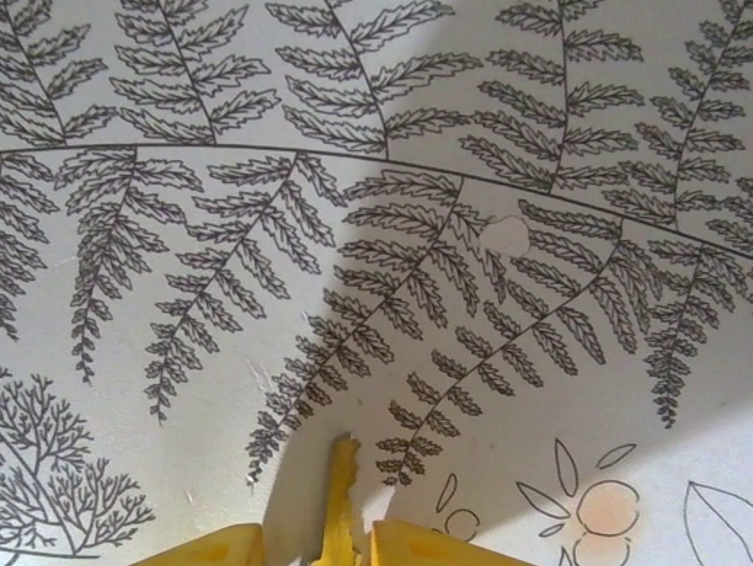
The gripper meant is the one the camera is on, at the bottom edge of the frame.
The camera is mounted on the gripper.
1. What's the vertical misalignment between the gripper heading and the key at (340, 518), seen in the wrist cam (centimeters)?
up 0.6 centimeters
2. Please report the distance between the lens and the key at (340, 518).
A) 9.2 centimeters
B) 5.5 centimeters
A) 9.2 centimeters
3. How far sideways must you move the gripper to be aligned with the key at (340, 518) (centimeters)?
right 0.3 centimeters
